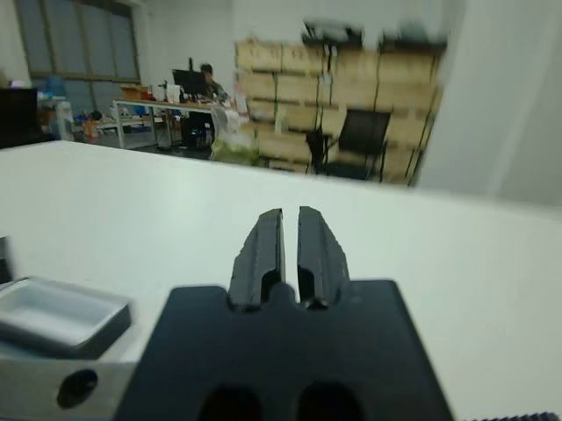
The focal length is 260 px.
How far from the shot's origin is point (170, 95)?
3.53 metres

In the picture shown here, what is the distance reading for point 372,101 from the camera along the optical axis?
2.61 m

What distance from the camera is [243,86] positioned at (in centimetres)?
303.0

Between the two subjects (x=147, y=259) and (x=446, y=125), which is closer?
(x=147, y=259)

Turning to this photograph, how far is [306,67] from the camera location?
275.7 cm

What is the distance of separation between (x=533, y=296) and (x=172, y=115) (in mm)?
4863

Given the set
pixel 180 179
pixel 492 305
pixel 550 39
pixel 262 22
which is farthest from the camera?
pixel 262 22

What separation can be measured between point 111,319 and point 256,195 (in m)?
0.36

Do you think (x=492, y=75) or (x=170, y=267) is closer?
(x=170, y=267)

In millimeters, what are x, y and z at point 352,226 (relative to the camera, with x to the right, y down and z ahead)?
(104, 3, 432)

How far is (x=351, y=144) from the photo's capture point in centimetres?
245.5

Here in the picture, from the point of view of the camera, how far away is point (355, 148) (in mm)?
2459

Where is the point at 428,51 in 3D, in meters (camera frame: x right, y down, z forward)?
(1.261, -1.591, 2.360)

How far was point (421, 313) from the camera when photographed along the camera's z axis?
0.862 ft

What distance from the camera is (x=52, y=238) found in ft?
1.03

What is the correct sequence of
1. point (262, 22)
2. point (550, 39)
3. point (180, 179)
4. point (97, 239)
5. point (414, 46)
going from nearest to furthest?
point (97, 239)
point (180, 179)
point (550, 39)
point (414, 46)
point (262, 22)

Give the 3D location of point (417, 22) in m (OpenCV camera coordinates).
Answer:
(1.201, -1.914, 2.421)

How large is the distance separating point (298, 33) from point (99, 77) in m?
3.23

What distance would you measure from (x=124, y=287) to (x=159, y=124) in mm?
5102

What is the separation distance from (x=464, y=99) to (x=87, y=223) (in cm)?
264.2

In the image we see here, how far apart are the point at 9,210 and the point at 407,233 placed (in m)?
0.61

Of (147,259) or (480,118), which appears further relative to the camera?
(480,118)

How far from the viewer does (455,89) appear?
2.12 m
